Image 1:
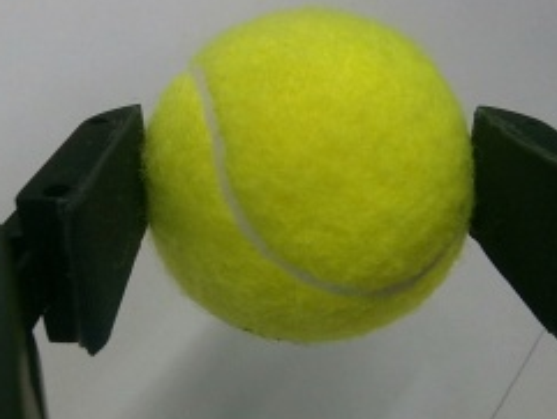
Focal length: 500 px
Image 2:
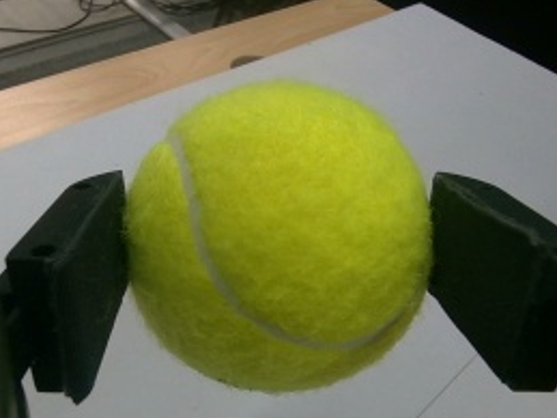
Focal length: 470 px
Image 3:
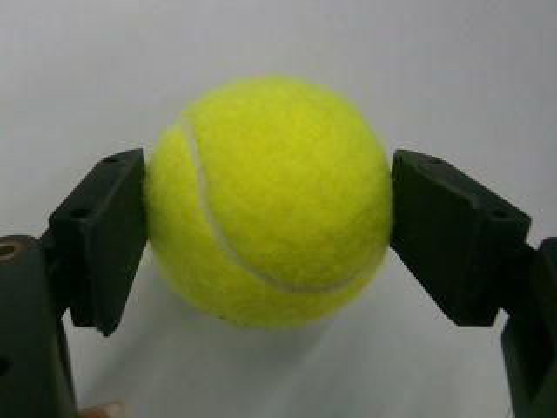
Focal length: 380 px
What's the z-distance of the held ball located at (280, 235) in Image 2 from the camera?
approx. 8.8 cm
